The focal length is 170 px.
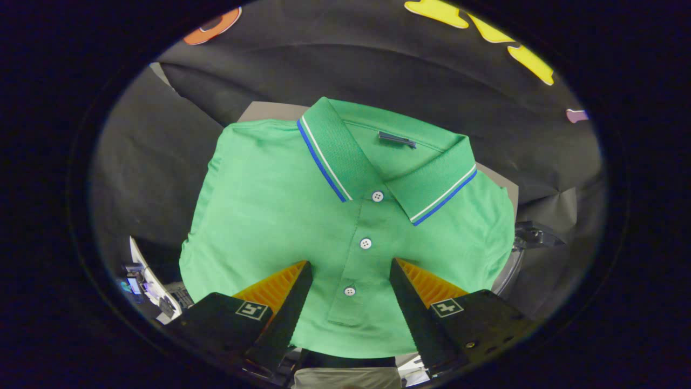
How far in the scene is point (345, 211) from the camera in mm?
131

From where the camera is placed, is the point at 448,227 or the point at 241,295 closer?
the point at 241,295

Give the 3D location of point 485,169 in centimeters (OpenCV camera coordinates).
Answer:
(15.8, -3.8, 15.6)

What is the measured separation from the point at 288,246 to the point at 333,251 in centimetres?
3.6

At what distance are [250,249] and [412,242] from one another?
133 millimetres

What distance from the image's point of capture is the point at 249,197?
5.03 inches

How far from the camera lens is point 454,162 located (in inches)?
4.90

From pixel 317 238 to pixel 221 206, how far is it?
3.73 inches

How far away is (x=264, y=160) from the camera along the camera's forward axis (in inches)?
5.27

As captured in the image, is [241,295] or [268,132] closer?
[241,295]

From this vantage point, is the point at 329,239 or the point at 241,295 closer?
the point at 241,295

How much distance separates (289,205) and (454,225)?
139 mm

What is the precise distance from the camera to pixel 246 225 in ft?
0.407

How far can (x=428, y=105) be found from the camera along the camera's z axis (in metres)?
0.138

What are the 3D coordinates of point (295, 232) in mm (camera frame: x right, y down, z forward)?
(-42, 31, 126)

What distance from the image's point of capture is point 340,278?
0.401 ft

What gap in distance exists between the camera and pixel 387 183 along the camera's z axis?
12.8cm

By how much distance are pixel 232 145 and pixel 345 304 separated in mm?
197

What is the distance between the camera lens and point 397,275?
11.3 centimetres

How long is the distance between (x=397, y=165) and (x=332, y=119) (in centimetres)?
6.9

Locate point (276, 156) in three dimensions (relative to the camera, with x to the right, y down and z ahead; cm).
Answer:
(-6.3, -4.0, 13.5)
